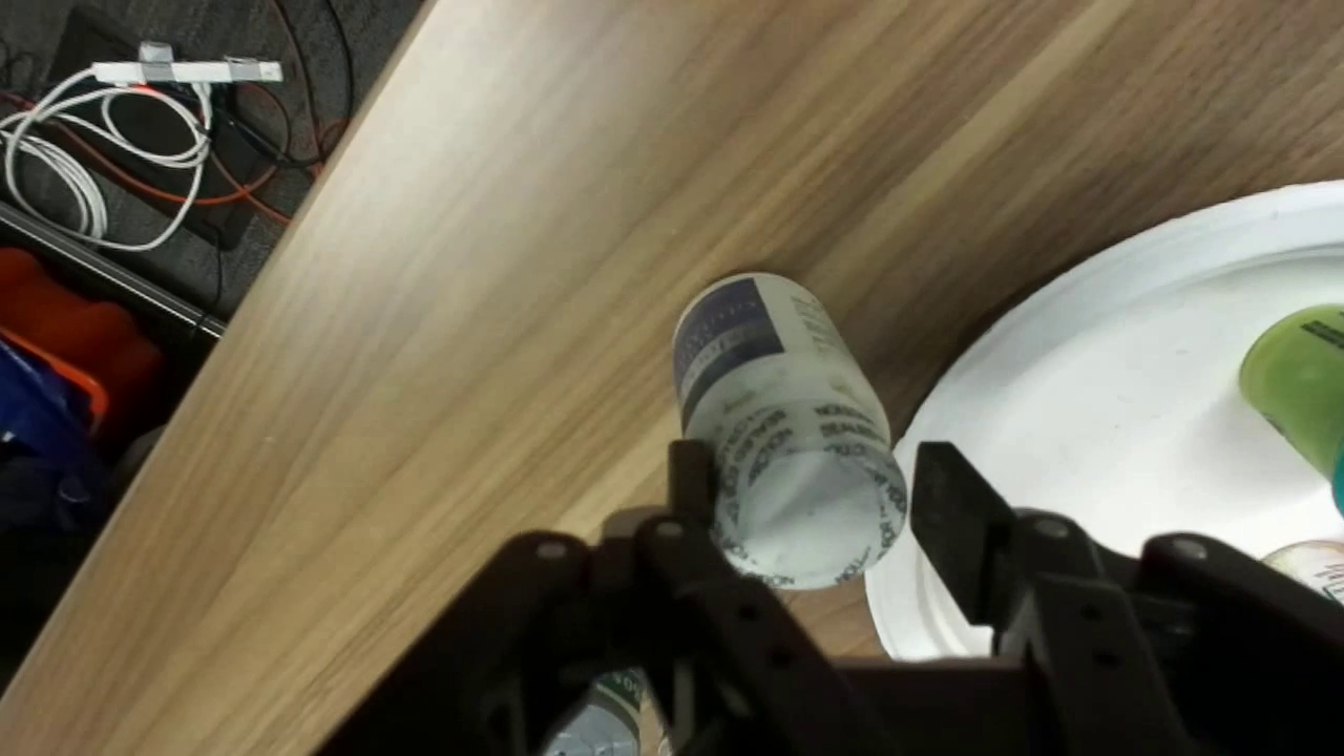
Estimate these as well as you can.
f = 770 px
[request] Find the distance between the purple-labelled white bottle and the camera. Tell me briefly.
[reply] Roughly 16.6 cm.
[request] Is the breadth of the purple-labelled white bottle smaller than 4.7 cm?
[reply] Yes
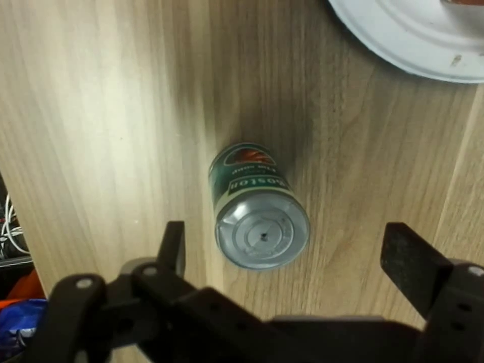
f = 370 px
[request] Find the distance between the green can and the camera. Tell me briefly.
[reply] Roughly 16.7 cm.
[request] Is the breadth of the green can smaller than 5.5 cm?
[reply] Yes
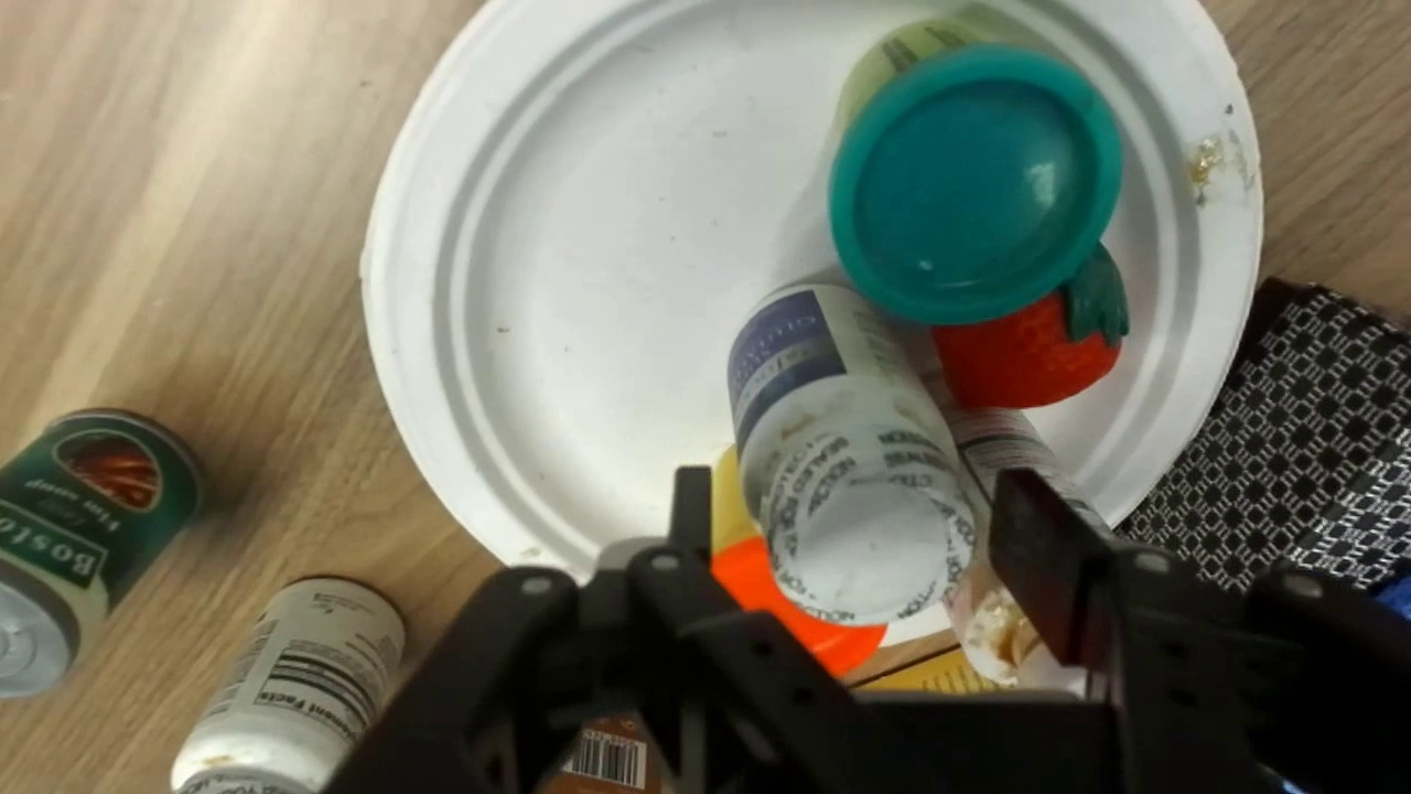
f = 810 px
[request] Find the distance between the white plastic bottle and the camera. Tell me briefly.
[reply] Roughly 15.4 cm.
[request] Is the breadth of the white plastic bottle smaller than 10 cm?
[reply] Yes
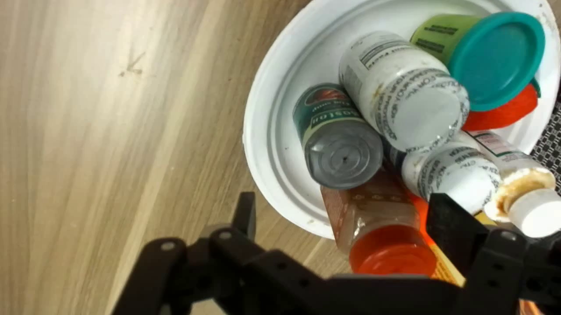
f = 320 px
[request] Find the distance between the small white-topped bottle and the camera. Tell me briefly.
[reply] Roughly 16.7 cm.
[request] Is the breadth of the grey lid smaller than 2 cm?
[reply] No
